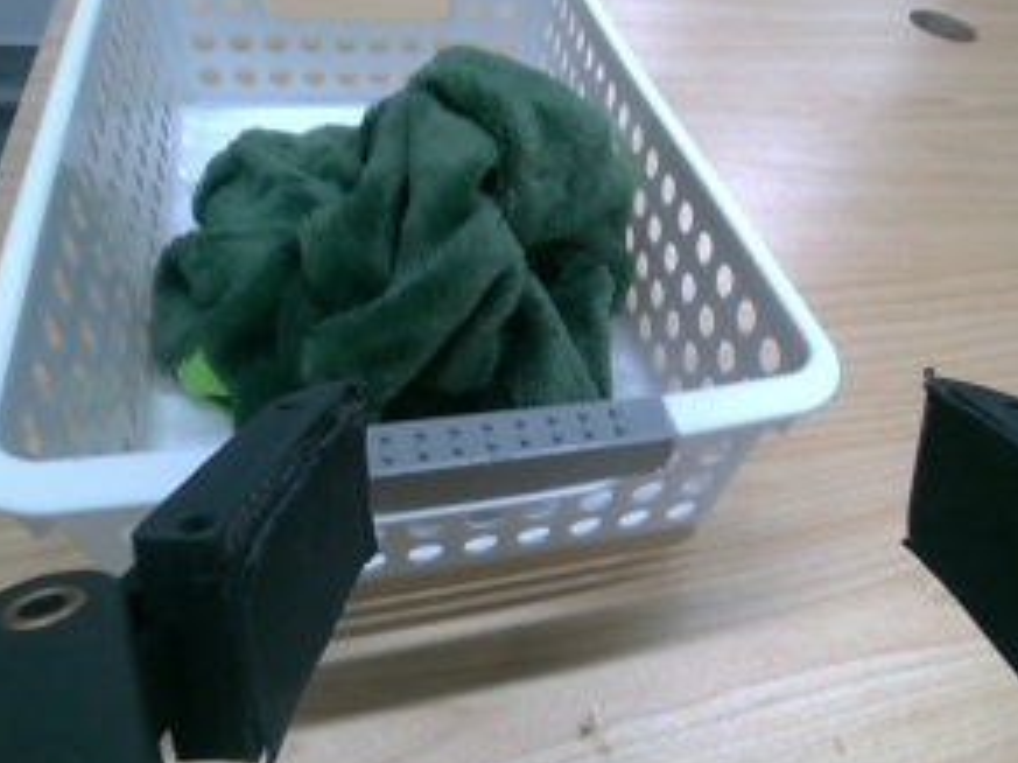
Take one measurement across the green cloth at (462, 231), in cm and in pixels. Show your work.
Physical size ≈ 13.4 cm
Endpoints: (177, 238), (625, 228)
Size in the image = √((625 − 177)² + (238 − 228)²) = 448 px
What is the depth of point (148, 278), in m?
0.239
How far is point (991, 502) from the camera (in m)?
0.083
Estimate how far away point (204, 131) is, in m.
0.314
